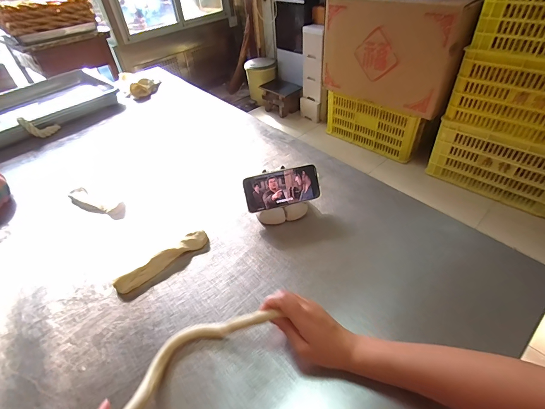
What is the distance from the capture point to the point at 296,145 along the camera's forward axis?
2.745 ft

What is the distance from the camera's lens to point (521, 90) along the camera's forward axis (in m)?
1.313

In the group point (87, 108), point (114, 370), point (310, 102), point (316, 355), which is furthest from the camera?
point (310, 102)

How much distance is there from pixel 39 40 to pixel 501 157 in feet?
7.397

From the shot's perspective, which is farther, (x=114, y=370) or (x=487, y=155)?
(x=487, y=155)

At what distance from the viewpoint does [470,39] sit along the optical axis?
1.354 m

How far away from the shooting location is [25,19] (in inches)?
51.35

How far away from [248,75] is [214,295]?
2.253 m

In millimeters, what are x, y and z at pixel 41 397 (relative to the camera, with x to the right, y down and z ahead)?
(-307, 256, 396)

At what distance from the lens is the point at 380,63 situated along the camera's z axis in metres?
1.562

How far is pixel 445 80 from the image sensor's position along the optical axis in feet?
4.745

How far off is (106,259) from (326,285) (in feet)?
1.369

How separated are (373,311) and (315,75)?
1.947m

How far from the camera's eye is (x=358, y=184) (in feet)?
2.268

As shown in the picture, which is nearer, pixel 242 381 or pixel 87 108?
pixel 242 381

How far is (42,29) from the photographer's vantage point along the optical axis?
1.341 metres

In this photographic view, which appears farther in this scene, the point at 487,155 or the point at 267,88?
the point at 267,88

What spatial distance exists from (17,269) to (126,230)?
19.6 cm

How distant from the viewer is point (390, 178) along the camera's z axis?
179.2 cm

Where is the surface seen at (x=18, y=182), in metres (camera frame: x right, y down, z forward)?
(-0.662, -0.057, 0.778)

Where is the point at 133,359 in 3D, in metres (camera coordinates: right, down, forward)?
(-0.200, 0.224, 0.431)

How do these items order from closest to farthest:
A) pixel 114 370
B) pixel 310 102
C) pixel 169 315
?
1. pixel 114 370
2. pixel 169 315
3. pixel 310 102

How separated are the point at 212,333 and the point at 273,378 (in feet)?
0.349
